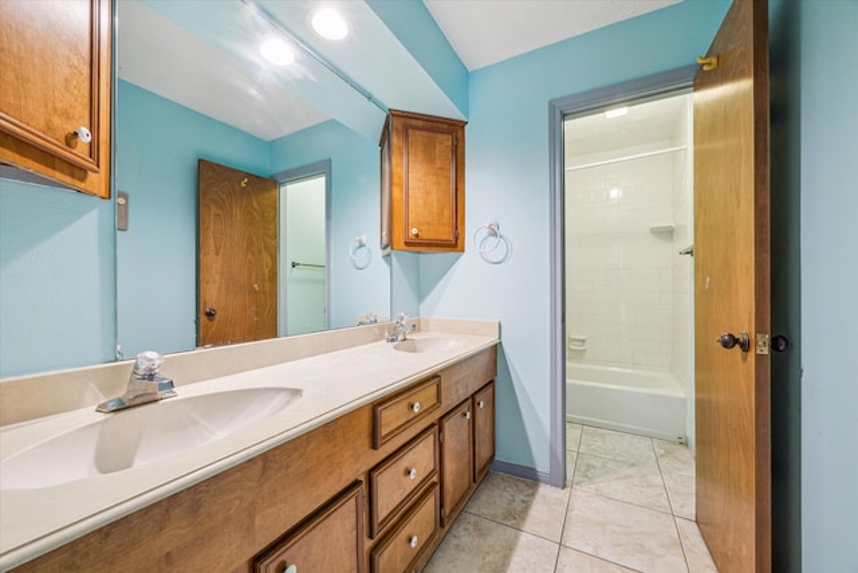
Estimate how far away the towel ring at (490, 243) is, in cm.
194.3
